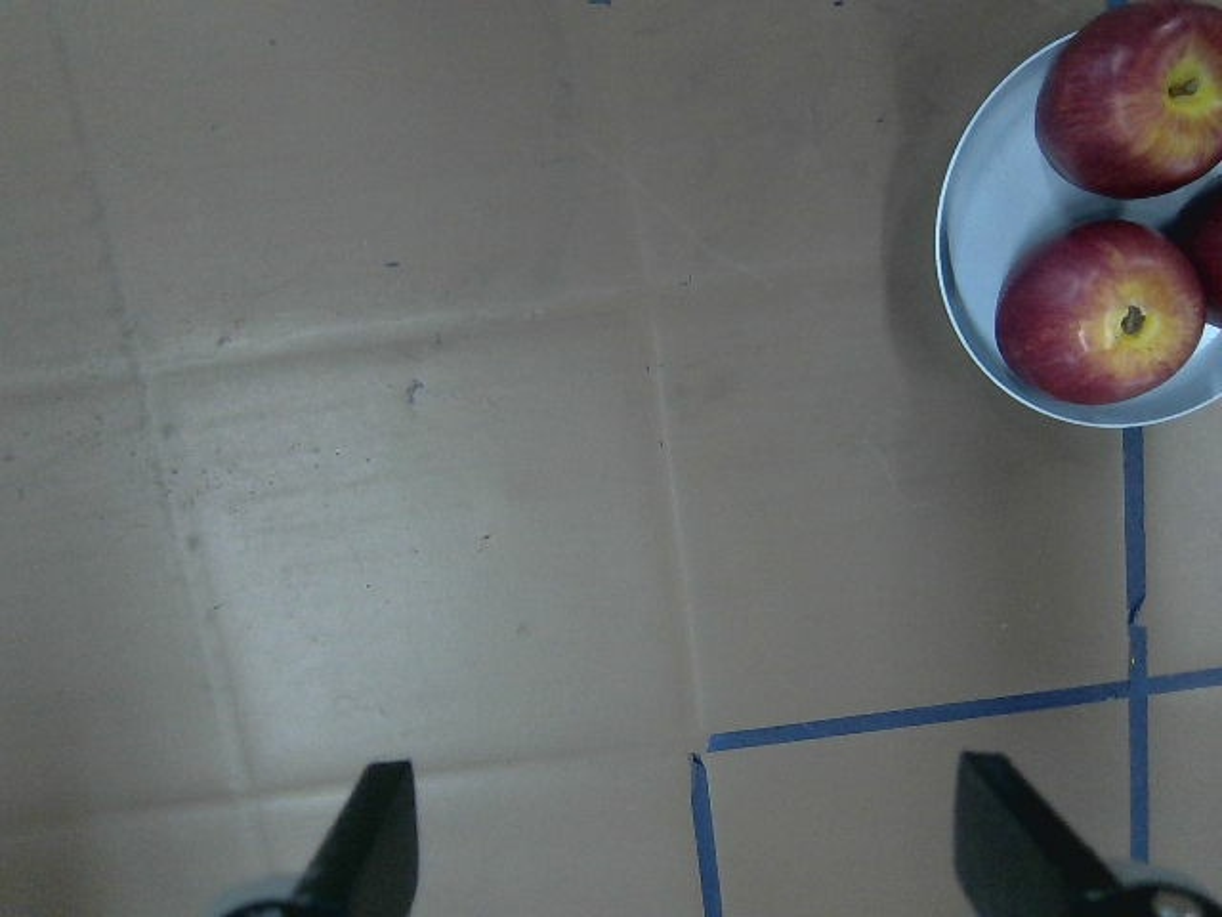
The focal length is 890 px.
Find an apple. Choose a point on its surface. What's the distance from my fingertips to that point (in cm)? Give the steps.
Where the fingertips would meet: pixel (680, 780), depth ≈ 16.0 cm
Apple: pixel (1100, 310), depth ≈ 36.3 cm
Ahead = object depth - fingertip depth = 36.3 - 16.0 = 20.3 cm
Right of the fingertips ≈ 18.8 cm
Down from the fingertips ≈ -12.0 cm
Straight-line distance = √(ahead² + right² + down²) = √(20.3² + 18.8² + (-12.0)²) = 30.2 cm
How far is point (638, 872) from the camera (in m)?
0.486
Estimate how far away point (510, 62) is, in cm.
41.0
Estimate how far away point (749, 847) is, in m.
0.484
